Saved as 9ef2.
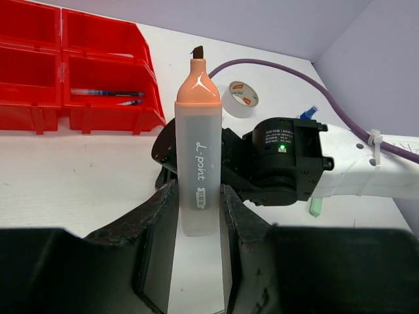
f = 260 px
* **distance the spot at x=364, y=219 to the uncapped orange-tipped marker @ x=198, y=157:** 684 millimetres
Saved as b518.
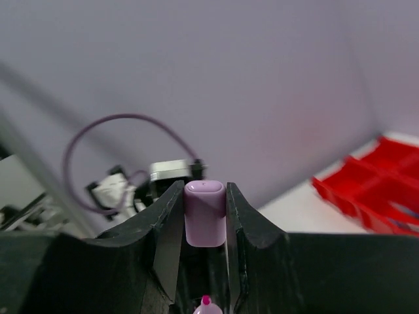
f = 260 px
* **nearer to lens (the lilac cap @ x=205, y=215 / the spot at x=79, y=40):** the lilac cap @ x=205, y=215
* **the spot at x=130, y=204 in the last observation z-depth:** 497 millimetres
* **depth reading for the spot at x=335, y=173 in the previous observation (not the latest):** 233 millimetres
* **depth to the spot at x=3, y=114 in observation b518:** 683 millimetres
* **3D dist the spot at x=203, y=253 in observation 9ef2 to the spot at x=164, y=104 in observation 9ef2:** 325 millimetres
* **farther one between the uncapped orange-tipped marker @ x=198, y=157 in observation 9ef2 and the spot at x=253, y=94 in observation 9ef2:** the spot at x=253, y=94 in observation 9ef2
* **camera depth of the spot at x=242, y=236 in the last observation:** 73 millimetres
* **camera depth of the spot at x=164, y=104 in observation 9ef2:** 570 millimetres
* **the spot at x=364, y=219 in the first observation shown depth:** 659 millimetres
